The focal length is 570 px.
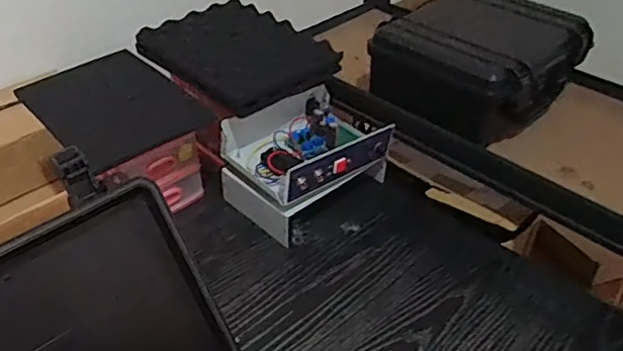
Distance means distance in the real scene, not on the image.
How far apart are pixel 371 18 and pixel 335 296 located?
654 millimetres

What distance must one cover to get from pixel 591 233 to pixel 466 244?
164mm

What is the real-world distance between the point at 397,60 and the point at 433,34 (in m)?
0.062

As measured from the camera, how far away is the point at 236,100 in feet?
2.449

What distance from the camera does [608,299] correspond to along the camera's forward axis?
1019 millimetres

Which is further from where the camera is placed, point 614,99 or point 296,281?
point 614,99

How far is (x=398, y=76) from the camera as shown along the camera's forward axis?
34.66 inches

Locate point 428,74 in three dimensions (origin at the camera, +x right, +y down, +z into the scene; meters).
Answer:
(0.163, -0.142, 0.837)

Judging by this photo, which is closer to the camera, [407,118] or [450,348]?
[450,348]

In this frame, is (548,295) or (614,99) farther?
(614,99)

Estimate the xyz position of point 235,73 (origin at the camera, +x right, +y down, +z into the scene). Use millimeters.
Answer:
(-104, -138, 778)

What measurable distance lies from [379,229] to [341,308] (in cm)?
13.6

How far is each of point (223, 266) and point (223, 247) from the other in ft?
0.116

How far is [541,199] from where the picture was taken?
2.576 ft

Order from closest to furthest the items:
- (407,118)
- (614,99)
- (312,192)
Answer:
(312,192)
(407,118)
(614,99)

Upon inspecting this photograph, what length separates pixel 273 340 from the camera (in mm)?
675

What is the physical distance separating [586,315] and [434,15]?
554 millimetres

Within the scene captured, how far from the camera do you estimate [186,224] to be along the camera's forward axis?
802 mm

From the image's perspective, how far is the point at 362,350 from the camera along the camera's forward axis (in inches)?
26.75

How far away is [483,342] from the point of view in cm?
68.9

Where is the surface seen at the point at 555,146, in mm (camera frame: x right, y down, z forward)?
(414, -49, 1029)

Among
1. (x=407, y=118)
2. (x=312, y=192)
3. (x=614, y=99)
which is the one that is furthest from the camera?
(x=614, y=99)

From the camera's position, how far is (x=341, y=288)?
73.7 cm
